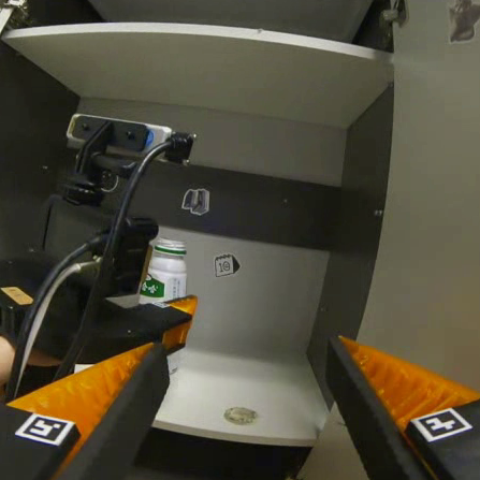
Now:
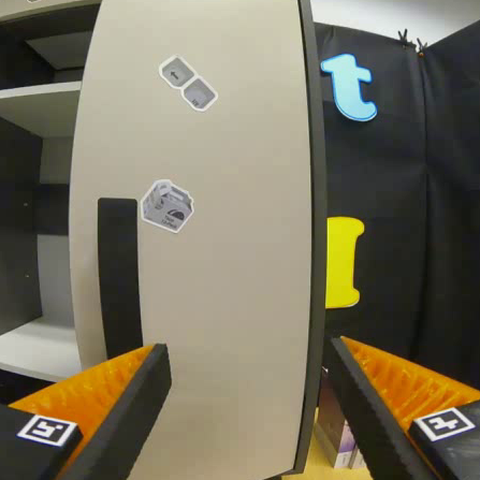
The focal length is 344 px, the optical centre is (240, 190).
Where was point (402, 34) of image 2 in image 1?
hidden
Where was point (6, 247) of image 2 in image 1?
[11, 214]
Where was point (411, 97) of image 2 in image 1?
hidden
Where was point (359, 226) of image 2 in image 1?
hidden
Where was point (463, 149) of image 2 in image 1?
out of view
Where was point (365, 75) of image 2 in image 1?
hidden
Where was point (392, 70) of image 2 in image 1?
hidden
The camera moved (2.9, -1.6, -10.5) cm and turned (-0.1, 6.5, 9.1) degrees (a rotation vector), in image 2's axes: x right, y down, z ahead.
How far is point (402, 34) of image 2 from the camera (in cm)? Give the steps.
Match in image 1: hidden, so can't triangulate
Estimated depth ≈ 115.1 cm
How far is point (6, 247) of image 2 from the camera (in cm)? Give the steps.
Match in image 1: (11, 214)
Lens distortion: too large to triangulate
Estimated depth ≈ 49.8 cm
